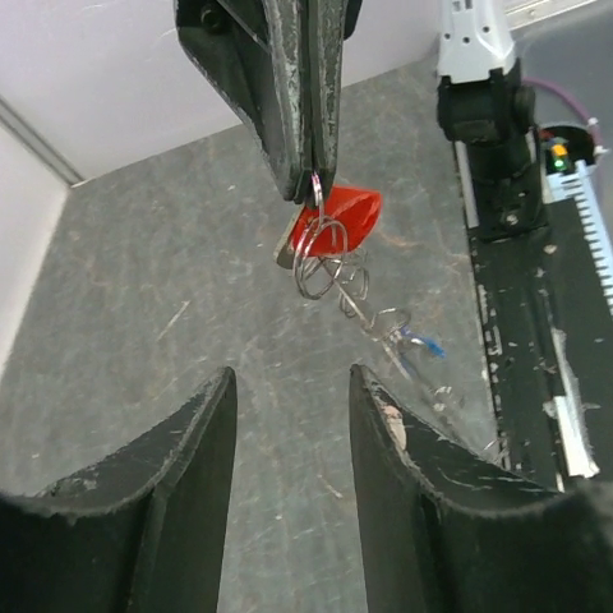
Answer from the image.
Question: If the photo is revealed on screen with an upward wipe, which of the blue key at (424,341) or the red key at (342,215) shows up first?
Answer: The blue key.

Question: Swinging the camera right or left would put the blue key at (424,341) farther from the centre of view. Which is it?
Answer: Left.

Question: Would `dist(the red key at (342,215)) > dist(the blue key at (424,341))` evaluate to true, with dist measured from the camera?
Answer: No.

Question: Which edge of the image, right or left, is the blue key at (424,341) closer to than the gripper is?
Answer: Right.

